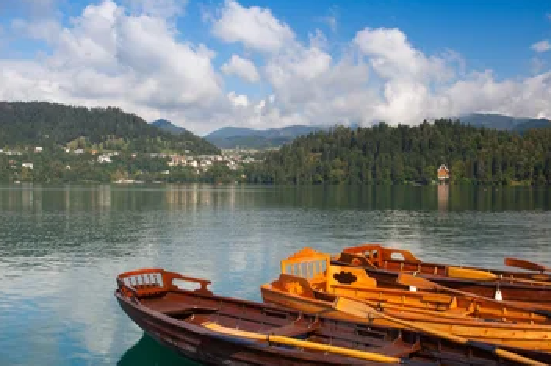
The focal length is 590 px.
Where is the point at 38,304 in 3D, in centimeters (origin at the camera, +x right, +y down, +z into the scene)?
(-866, 443, 2118)

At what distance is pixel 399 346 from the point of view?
11.4 m

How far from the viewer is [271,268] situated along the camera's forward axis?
2966 cm

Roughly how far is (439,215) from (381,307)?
2128 inches

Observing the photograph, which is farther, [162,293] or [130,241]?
[130,241]

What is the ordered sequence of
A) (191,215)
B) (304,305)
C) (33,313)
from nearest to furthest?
(304,305) < (33,313) < (191,215)

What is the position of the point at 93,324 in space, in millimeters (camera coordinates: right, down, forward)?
(-5858, 4554, 18644)

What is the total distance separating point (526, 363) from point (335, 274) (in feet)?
24.9

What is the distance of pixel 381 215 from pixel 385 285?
5029cm

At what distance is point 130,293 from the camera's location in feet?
51.8

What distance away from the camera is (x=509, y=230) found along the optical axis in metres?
48.2

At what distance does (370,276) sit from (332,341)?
17.2 ft

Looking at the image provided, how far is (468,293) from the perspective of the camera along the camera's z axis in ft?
50.1

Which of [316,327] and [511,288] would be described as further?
[511,288]

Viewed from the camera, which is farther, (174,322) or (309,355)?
(174,322)

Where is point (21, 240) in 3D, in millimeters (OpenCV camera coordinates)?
(-17347, 3903, 39582)

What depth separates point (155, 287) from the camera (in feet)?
54.8

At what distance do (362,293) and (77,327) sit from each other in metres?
9.07

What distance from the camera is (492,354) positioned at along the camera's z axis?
10163mm

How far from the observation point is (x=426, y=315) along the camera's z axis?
42.0 ft

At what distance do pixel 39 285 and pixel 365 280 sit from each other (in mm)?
15047

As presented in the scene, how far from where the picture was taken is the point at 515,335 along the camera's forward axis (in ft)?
37.3

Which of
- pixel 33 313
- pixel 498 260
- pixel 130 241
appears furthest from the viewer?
pixel 130 241
